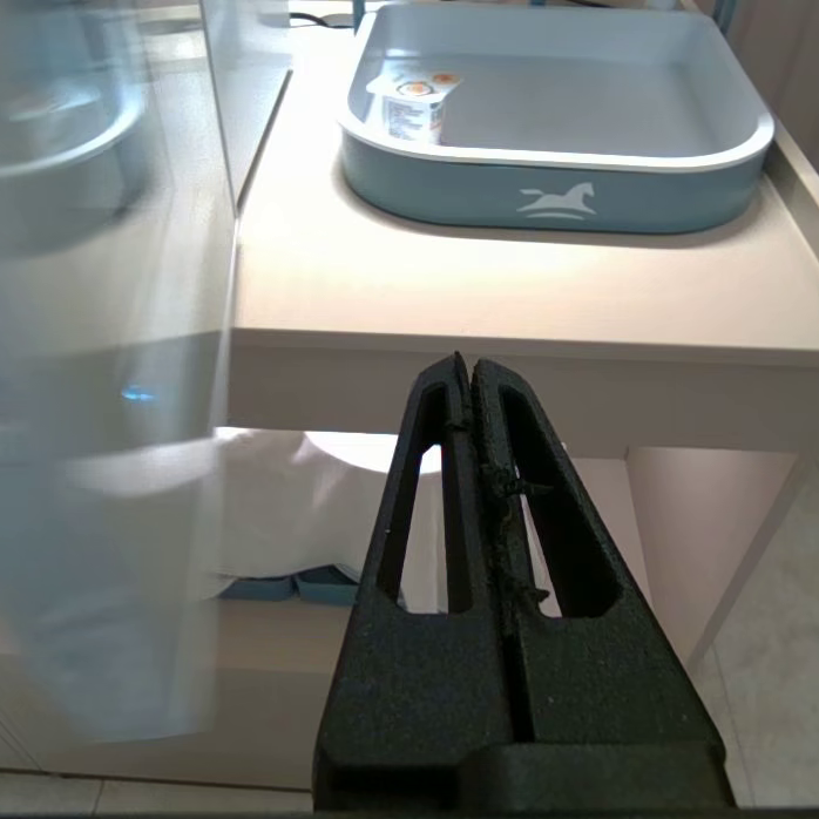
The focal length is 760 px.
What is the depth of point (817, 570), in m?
1.402
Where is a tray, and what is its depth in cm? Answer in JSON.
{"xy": [609, 124], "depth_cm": 69.9}
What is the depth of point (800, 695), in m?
1.260
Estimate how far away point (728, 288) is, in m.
0.519
